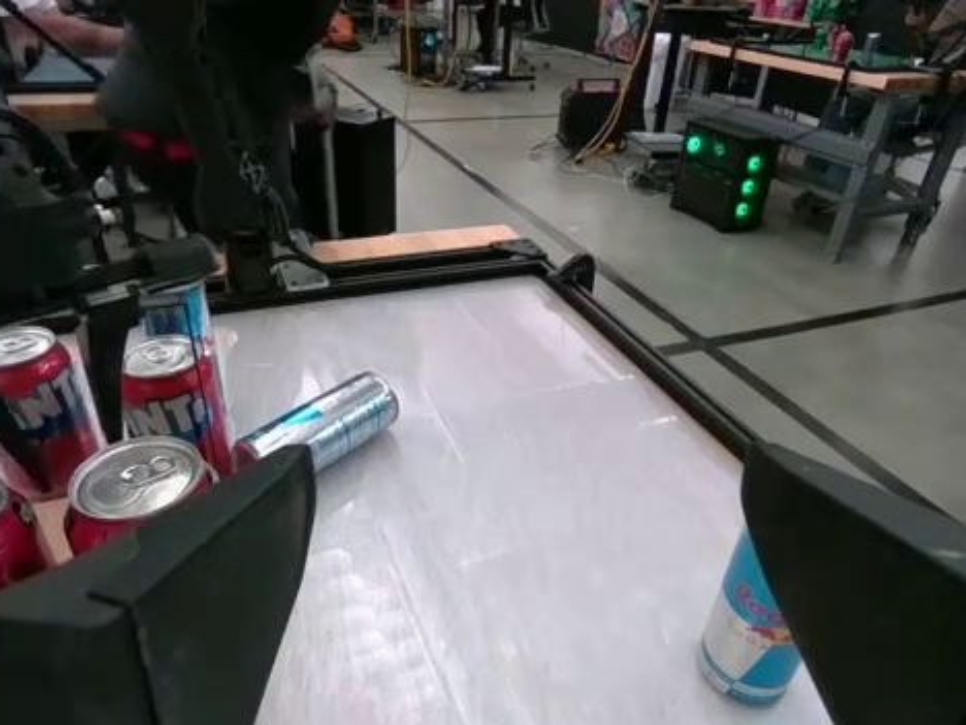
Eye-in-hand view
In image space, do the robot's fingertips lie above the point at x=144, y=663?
yes
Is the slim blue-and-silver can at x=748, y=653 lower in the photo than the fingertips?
yes
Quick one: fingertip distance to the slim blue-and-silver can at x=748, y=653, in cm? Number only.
32.6
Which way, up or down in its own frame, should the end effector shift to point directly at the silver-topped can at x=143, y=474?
down
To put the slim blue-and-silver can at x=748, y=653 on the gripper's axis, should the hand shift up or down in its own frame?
down
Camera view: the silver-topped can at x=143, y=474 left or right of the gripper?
left
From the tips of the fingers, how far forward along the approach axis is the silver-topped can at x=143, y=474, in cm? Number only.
16.0
